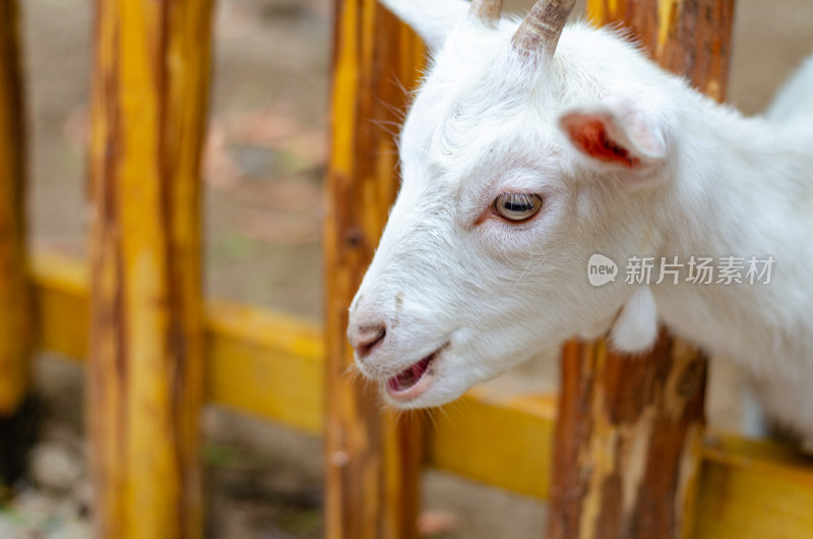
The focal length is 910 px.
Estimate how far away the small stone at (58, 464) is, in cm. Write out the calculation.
Opposite edges: (28, 467), (80, 467)
Real size: about 19.6 cm
Size in the image = 80 - 28 = 52 px
Distance = focal length * real size / size in the image = 910 * 19.6 / 52 = 343.0 cm
